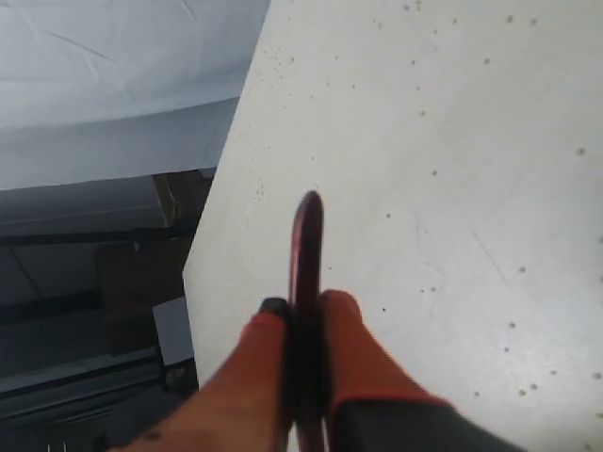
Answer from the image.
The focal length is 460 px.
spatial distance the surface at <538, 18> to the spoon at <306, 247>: 8.8 centimetres
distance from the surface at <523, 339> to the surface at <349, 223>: 10.9 centimetres
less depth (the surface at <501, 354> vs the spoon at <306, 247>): the spoon at <306, 247>
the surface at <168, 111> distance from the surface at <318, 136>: 48.0 centimetres
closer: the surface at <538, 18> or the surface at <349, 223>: the surface at <538, 18>
